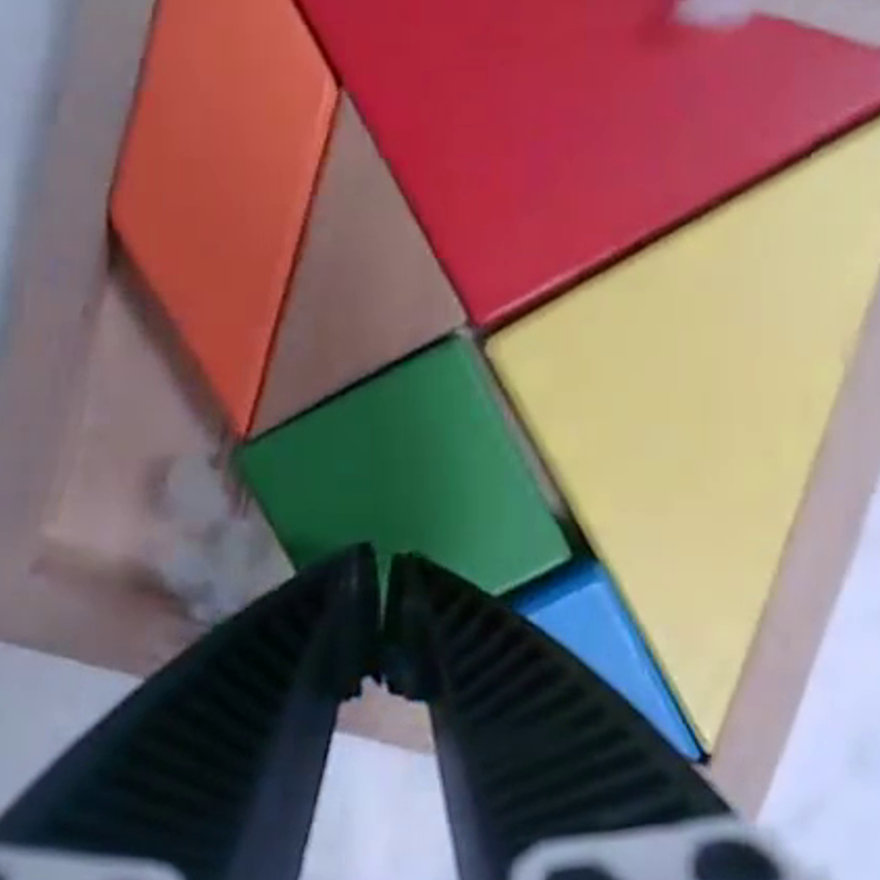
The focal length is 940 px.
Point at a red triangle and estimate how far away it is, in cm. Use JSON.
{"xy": [579, 107], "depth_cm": 11.9}
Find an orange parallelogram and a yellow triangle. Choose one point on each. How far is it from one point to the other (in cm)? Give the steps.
Orange parallelogram: pixel (219, 169), depth ≈ 11.9 cm
Yellow triangle: pixel (725, 373), depth ≈ 12.4 cm
Offset in the image plane ≈ 7.0 cm
Depth offset = 12.4 - 11.9 = 0.5 cm
Total distance = sqrt(offset in the image plane^2 + depth offset^2) = sqrt(7.0^2 + 0.5^2) = 7.0 cm
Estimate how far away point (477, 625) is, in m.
0.110
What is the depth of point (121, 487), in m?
0.131
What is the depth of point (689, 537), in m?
0.128
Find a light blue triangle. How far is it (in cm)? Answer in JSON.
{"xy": [612, 637], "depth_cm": 12.8}
